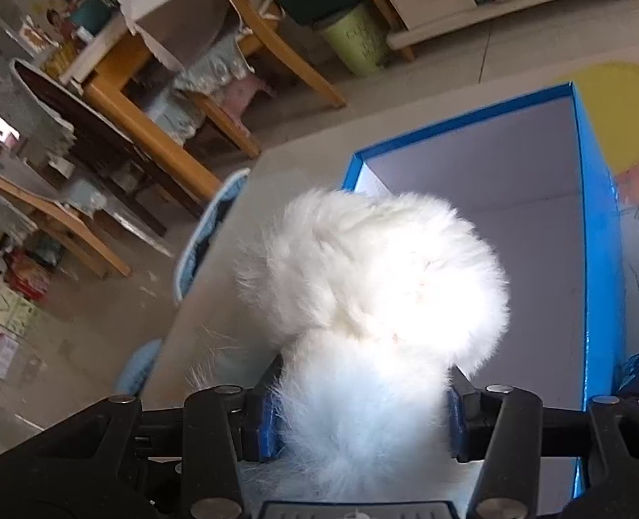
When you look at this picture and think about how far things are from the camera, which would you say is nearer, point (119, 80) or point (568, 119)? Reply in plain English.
Of point (119, 80) and point (568, 119), the shallower in depth is point (568, 119).

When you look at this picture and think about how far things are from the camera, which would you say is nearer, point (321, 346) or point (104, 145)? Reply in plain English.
Of point (321, 346) and point (104, 145), the shallower in depth is point (321, 346).

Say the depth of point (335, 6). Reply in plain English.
Point (335, 6) lies at roughly 1.49 m from the camera.

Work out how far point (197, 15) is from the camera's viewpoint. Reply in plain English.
Measured from the camera, point (197, 15) is 1.46 m away.

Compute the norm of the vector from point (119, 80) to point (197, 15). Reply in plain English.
Measured point to point, point (119, 80) and point (197, 15) are 0.35 m apart.

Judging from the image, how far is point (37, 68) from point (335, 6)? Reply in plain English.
Point (37, 68) and point (335, 6) are 1.08 m apart.

